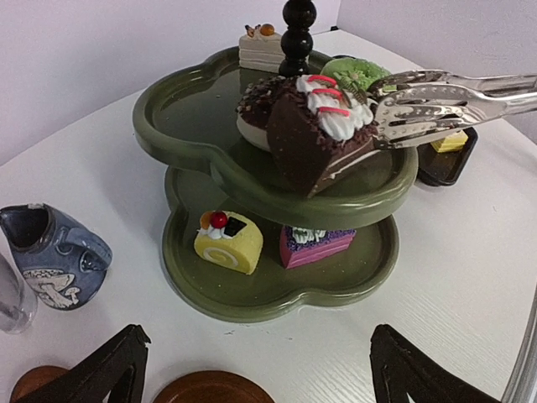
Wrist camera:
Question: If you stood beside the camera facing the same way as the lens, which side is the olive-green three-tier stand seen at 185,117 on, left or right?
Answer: left

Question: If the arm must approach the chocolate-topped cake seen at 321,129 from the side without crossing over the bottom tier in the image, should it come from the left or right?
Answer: right

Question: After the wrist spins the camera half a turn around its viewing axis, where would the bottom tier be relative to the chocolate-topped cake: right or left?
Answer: right

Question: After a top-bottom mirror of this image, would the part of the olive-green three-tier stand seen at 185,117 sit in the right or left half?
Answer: left

